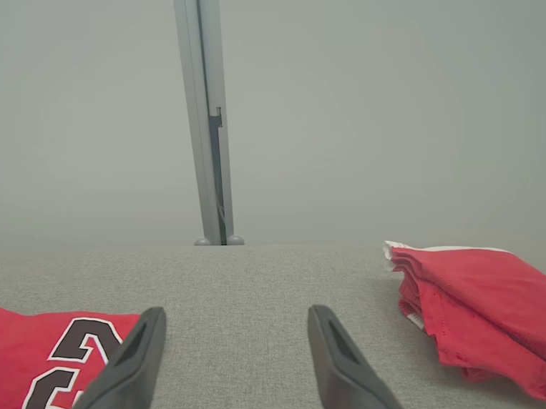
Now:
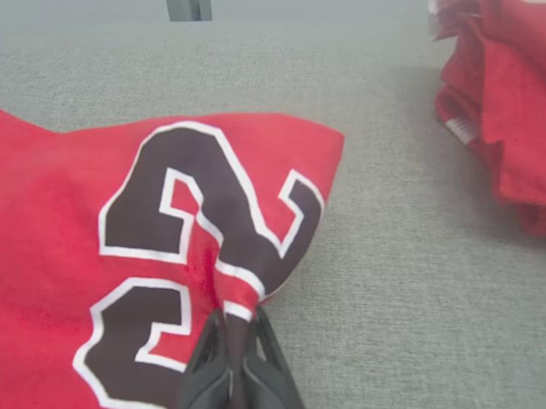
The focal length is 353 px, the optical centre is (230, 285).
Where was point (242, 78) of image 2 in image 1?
[279, 289]
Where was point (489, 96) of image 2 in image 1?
[424, 309]
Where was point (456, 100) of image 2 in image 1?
[410, 305]
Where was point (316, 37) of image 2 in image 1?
[319, 260]
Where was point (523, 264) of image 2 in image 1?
[467, 400]
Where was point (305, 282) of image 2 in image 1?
out of view
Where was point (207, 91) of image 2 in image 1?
[260, 298]
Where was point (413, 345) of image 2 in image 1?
out of view
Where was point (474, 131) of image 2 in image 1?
[424, 322]
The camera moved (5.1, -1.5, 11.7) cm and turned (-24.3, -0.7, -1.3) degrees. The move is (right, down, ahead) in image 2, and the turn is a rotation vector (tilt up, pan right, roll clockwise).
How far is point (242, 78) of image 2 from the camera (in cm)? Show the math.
In image 1: (279, 289)
Lens distortion: small
Without the rotation = (279, 289) rotated by (24.3, 0.7, 1.3) degrees = (290, 132)
Shift in y = 132 - 78 = 54 px
Pixels from centre = 132 - 285 = -153 px
Depth = (focal length × move down - pixels from centre × move ahead) / shift = (353 × (-1.5) - (-153) × 11.7) / 54 = (-529.5 - (-1790.1)) / 54 = 1260.6 / 54 = 23.3 cm
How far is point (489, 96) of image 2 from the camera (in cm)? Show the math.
In image 1: (424, 309)
Lens distortion: too large to triangulate
Depth ≈ 13.9 cm
